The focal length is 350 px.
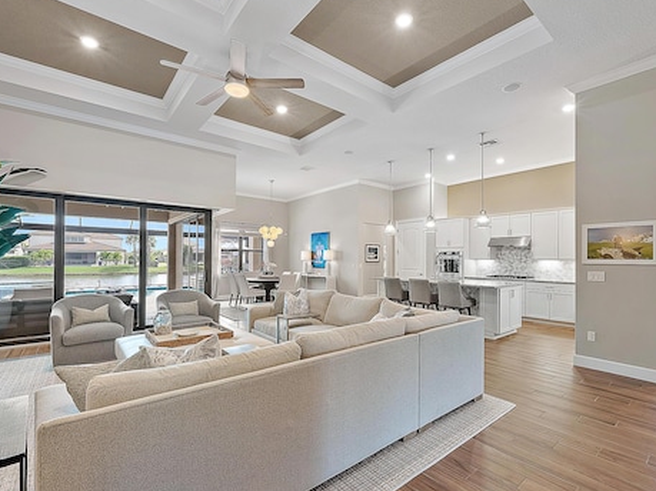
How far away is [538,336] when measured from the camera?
5634 mm

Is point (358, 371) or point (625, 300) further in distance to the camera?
point (625, 300)

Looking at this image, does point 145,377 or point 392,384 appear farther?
point 392,384

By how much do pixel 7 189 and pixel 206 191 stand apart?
260cm

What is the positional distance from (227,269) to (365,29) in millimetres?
7903

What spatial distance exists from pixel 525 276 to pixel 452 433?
6.19 metres

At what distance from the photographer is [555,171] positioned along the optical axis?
282 inches

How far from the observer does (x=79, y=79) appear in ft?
14.3

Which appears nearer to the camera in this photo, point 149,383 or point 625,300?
point 149,383

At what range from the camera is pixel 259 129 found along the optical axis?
5.90 meters

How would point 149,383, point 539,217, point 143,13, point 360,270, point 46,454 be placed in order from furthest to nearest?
point 360,270 > point 539,217 > point 143,13 > point 149,383 > point 46,454

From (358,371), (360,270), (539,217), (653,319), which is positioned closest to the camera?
(358,371)

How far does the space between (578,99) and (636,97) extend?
55 centimetres

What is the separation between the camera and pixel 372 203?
8.99 metres

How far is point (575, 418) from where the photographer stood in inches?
108

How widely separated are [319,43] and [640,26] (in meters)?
2.83

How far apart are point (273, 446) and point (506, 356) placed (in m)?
3.91

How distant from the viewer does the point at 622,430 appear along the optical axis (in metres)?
2.56

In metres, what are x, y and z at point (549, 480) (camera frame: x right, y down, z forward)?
(1.34, 1.42, 2.00)

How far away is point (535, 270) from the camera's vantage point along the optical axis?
753cm

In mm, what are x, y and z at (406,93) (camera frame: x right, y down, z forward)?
(1000, -1910, 4440)

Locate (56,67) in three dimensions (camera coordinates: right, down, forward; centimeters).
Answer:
(-316, -206, 417)

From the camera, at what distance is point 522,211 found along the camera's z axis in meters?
7.52
